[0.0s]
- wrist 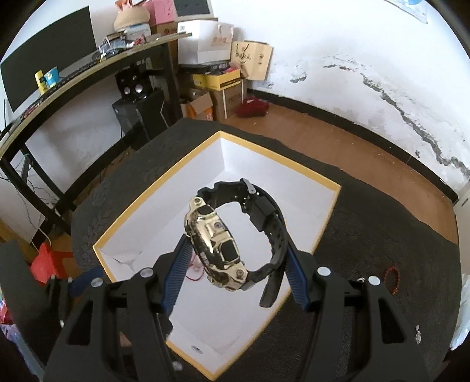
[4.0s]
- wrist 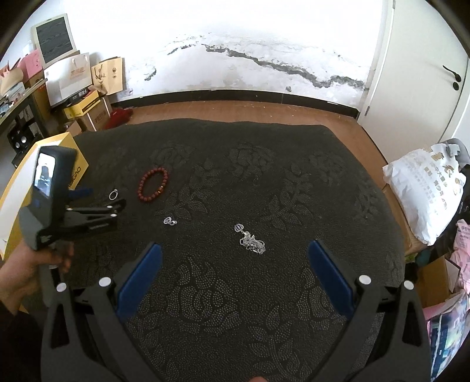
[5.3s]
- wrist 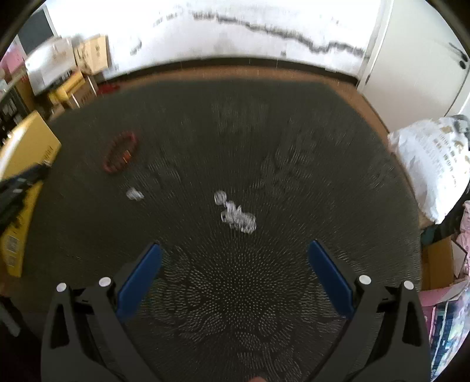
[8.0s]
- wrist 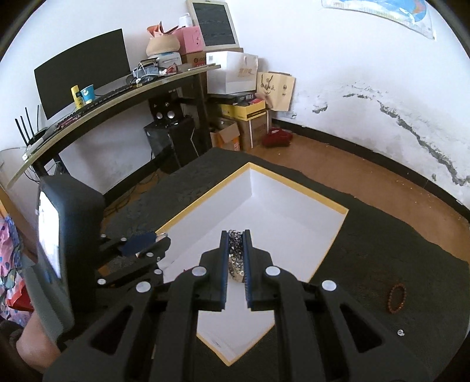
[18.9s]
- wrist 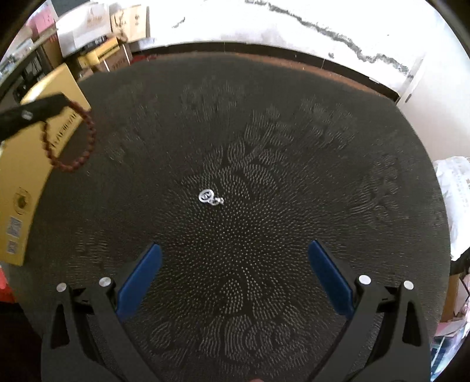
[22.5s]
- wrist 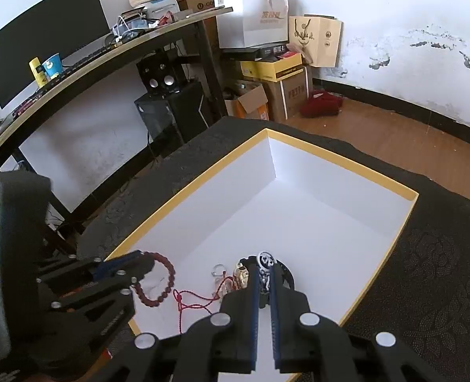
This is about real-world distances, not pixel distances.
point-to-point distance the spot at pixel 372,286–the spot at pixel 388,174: 22.5 cm
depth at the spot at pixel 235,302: 9.0 cm
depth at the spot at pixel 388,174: 37.9 cm
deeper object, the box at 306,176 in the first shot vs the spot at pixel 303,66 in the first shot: the spot at pixel 303,66 in the first shot
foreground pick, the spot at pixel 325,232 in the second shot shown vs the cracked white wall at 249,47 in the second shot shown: the spot at pixel 325,232 in the second shot shown
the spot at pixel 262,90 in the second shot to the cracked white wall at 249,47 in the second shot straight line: 40.2 cm
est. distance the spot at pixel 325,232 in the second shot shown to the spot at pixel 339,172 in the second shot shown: 15.0 cm
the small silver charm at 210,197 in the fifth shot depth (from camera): 14.9 cm
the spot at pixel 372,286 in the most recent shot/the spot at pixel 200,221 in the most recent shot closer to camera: the spot at pixel 372,286 in the most recent shot
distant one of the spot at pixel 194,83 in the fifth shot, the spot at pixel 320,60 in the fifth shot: the spot at pixel 320,60 in the fifth shot
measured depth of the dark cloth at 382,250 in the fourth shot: 30.3 cm
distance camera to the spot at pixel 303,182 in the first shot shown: 28.2 cm
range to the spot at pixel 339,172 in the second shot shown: 32.6 cm
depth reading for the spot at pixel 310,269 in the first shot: 7.8 cm
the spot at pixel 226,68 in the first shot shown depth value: 108.2 cm
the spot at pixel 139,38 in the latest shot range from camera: 61.1 cm
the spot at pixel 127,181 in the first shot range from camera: 41.2 cm
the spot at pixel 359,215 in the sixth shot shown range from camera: 31.0 cm
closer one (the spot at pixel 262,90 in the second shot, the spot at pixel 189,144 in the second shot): the spot at pixel 189,144 in the second shot
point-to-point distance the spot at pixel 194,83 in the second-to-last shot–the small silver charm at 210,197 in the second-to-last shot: 18.1 cm
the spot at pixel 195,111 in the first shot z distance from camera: 106.4 cm
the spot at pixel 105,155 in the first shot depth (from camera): 106.1 cm
